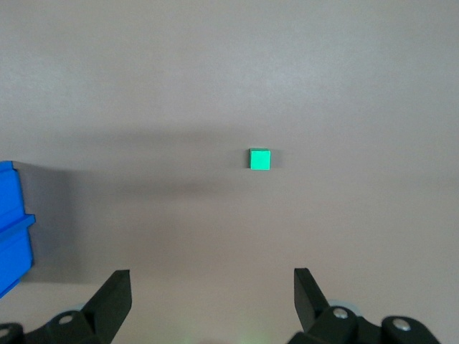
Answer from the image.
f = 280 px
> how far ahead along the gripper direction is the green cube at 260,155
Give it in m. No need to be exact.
Estimated 0.36 meters.
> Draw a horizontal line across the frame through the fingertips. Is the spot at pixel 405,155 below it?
No.
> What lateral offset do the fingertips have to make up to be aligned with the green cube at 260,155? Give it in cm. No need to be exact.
It comes to 7 centimeters to the right.
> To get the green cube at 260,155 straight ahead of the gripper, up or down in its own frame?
It's up in the gripper's frame.
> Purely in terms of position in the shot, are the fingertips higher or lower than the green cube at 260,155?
The fingertips are lower in the shot.
